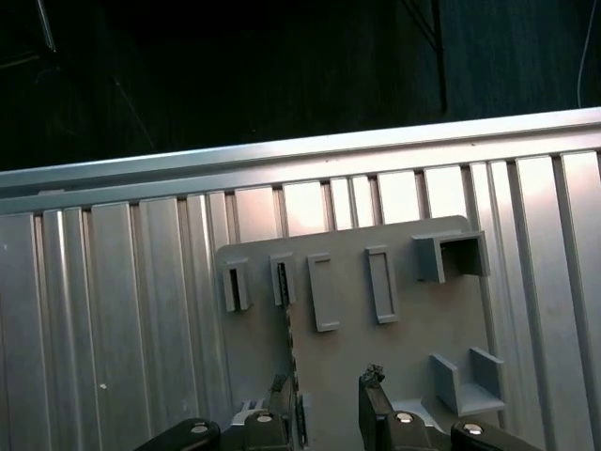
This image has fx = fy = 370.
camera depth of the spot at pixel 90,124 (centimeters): 113.1
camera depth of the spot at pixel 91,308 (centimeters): 29.9
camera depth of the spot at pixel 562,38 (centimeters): 118.6
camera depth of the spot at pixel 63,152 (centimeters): 112.6
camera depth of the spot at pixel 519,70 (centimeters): 116.9
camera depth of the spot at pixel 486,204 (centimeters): 31.1
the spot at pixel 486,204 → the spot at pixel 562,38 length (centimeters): 126.3
